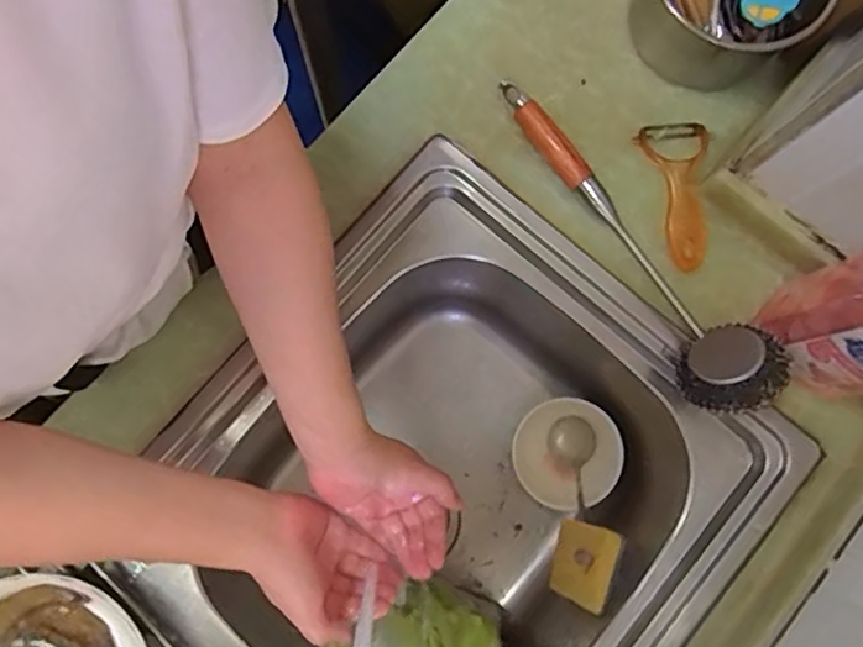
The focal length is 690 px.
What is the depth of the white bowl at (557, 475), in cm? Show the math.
Edge pixels: (567, 397), (567, 513)
True size across the view ≈ 12.6 cm
Apparent size = 513 − 397 = 116 px
Depth = focal length × true size / apparent size = 690 × 12.6 / 116 = 74.9 cm
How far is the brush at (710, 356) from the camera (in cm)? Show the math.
Edge pixels: (498, 86), (790, 375)
True size across the view ≈ 33.8 cm
Apparent size = √((790 − 498)² + (375 − 86)²) = 411 px
Depth = focal length × true size / apparent size = 690 × 33.8 / 411 = 56.7 cm
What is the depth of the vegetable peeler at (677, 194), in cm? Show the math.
Edge pixels: (683, 122), (683, 273)
True size across the view ≈ 13.1 cm
Apparent size = 273 − 122 = 151 px
Depth = focal length × true size / apparent size = 690 × 13.1 / 151 = 59.9 cm
